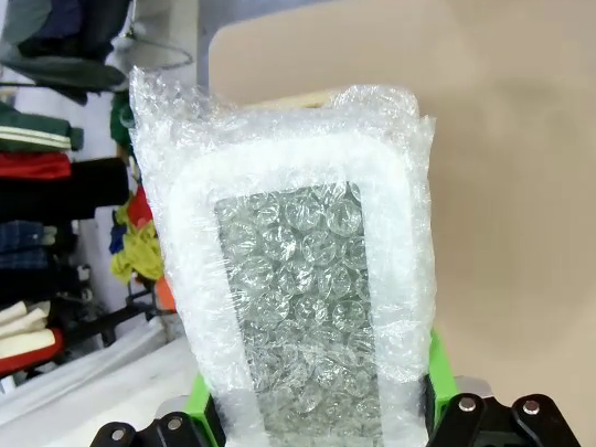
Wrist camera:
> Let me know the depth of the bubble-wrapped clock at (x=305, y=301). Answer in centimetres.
10.7
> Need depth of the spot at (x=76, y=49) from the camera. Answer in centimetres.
157.3
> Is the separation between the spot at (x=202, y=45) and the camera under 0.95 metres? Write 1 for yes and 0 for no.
0
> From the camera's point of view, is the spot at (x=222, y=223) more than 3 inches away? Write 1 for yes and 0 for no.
1
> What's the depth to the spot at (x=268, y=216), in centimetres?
10.3
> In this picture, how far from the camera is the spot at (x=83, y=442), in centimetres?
111.7
